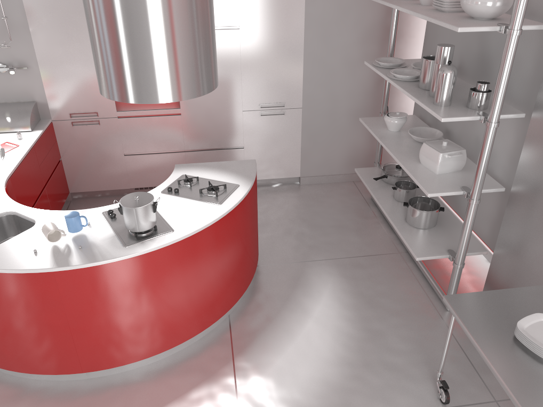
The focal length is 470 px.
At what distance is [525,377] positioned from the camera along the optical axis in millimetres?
2083

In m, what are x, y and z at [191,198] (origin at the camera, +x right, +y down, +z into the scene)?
(-0.52, -0.03, 3.09)

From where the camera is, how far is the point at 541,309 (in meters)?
2.46

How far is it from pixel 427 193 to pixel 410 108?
212cm

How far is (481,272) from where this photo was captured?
3818mm

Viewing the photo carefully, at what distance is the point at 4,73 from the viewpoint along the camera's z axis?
4195mm

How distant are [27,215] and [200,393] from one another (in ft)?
4.98

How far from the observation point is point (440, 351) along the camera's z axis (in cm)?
310

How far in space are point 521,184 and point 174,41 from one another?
7.23 feet

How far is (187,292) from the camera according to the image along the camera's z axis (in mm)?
2904

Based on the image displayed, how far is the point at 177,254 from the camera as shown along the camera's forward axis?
2734mm

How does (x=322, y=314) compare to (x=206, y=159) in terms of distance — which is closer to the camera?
(x=322, y=314)

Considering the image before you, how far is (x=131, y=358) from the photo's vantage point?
2.89 metres

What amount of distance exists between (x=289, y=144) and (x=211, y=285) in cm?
228

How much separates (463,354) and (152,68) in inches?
102

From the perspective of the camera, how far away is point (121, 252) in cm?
258

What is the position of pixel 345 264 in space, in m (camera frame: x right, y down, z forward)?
(0.61, 0.51, 3.92)

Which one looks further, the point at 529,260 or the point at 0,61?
the point at 0,61

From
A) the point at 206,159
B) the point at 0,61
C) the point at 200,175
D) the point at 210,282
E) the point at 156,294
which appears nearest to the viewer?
the point at 156,294

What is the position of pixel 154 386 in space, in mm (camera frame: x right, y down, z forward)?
(-708, 1111, 2872)

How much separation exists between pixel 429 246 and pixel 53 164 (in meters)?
3.38

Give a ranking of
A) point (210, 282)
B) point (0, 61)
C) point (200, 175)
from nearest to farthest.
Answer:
point (210, 282)
point (200, 175)
point (0, 61)
